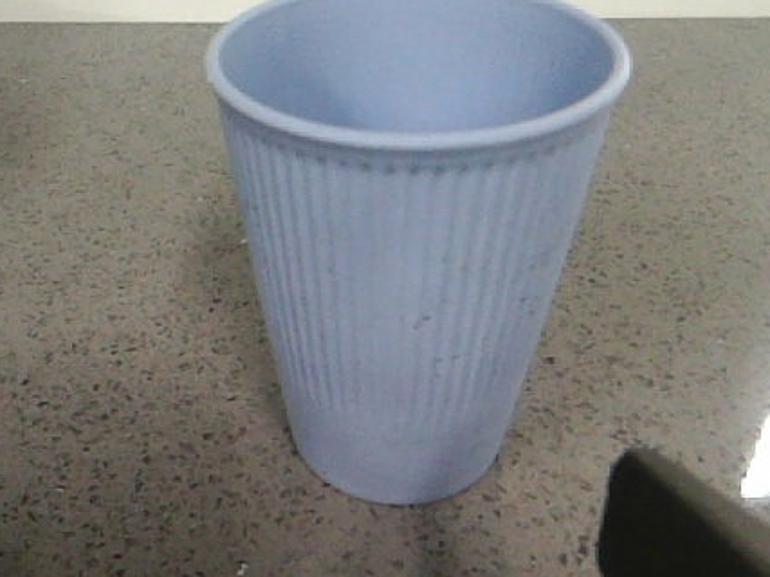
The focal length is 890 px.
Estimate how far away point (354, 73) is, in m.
0.210
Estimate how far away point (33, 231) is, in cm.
32.5
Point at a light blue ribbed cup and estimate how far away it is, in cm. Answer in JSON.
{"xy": [422, 89], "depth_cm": 21.1}
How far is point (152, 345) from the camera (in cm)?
27.0
